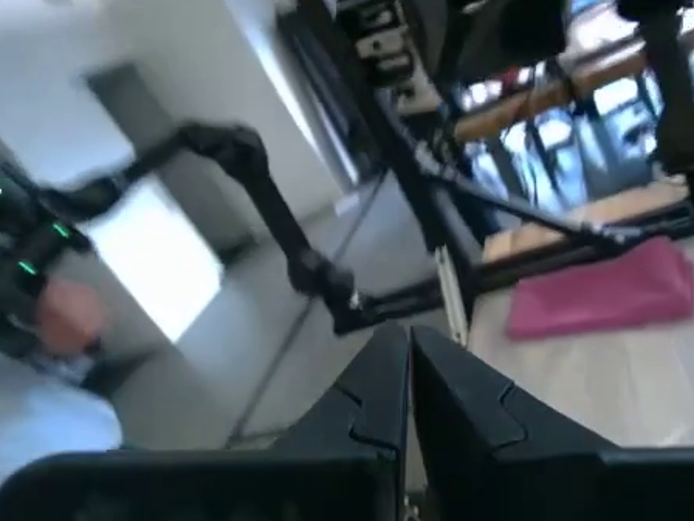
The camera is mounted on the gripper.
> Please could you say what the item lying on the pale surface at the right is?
A folded pink cloth
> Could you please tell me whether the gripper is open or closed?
Closed, or very nearly so
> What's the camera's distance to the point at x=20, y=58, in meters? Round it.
approx. 3.5 m
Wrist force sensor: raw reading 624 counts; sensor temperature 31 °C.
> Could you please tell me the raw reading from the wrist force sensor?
624 counts
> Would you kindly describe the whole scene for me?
This is a tilted, blurry view of an indoor workspace, with the dark jaws of a gripper at the bottom. A jointed black arm and dark metal framing stand in front of pale walls and a grey floor, and a bright white area shows on the left. On the right, a folded pink cloth lies on a pale surface.
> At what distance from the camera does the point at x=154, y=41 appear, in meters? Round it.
approx. 4.2 m
